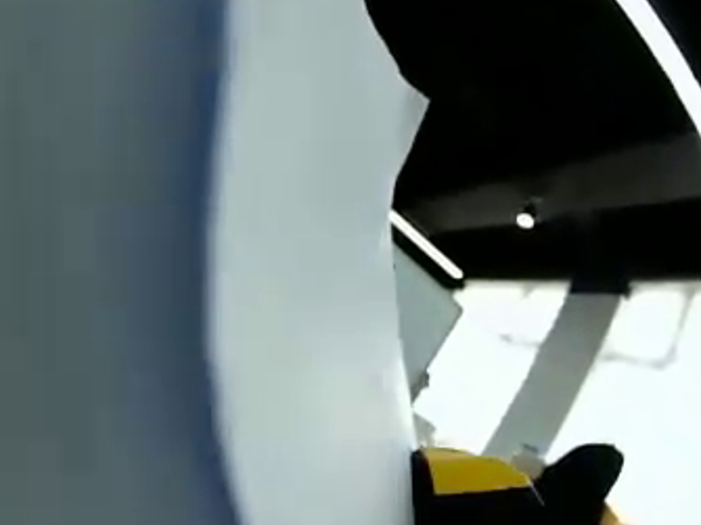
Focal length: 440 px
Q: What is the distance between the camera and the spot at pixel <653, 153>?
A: 2.10 m
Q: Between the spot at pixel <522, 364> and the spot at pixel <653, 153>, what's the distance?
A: 2.11 m
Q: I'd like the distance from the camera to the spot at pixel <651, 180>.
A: 2.27 m
